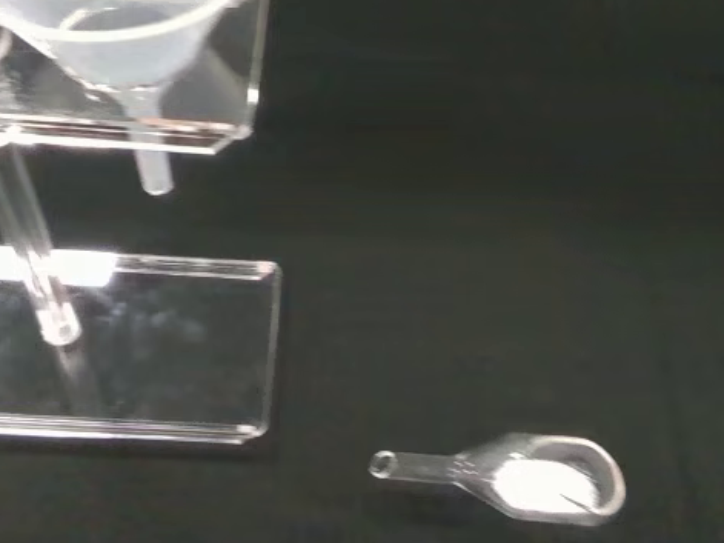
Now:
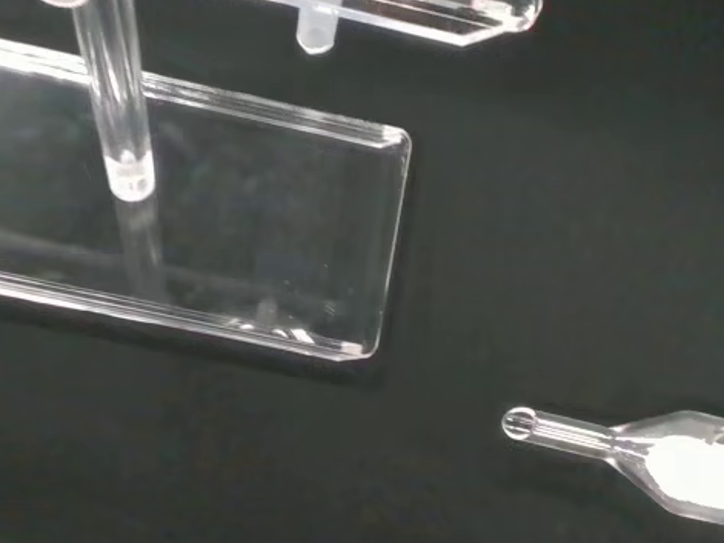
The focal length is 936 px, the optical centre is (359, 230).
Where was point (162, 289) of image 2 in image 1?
[91, 408]
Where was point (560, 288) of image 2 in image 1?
[412, 362]
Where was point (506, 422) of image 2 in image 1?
[372, 466]
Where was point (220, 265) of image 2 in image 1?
[136, 383]
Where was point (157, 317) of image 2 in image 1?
[89, 430]
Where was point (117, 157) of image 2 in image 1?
[43, 309]
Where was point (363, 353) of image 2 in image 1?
[256, 432]
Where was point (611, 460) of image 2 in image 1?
[459, 483]
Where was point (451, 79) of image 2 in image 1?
[311, 220]
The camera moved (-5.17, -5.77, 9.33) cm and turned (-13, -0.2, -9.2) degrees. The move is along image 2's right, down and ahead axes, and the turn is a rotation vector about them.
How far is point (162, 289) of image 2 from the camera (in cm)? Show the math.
Same point in image 1: (91, 408)
Lens distortion: small
With the camera's turn undone = (91, 408) rotated by (13, 0.2, 9.2) degrees = (90, 150)
Parallax in y = 150 - 289 = -139 px
Pixels from centre = 150 - 230 = -80 px
Depth = (focal length · move down - pixels from centre · move ahead) / parallax = (936 · (-5.77) - (-80) · 9.33) / (-139) = (-5400.72 - (-746.4)) / (-139) = -4654.32 / (-139) = 33.5 cm
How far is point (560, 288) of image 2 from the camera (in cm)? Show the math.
Same point in image 1: (412, 362)
Lens distortion: small
With the camera's turn undone = (412, 362) rotated by (13, 0.2, 9.2) degrees = (410, 156)
Parallax in x = 410 - 560 = -150 px
Pixels from centre = 410 - 359 = 51 px
Depth = (focal length · move right - pixels from centre · move ahead) / parallax = (936 · (-5.17) - 51 · 9.33) / (-150) = (-4839.12 - 475.83) / (-150) = -5314.95 / (-150) = 35.4 cm
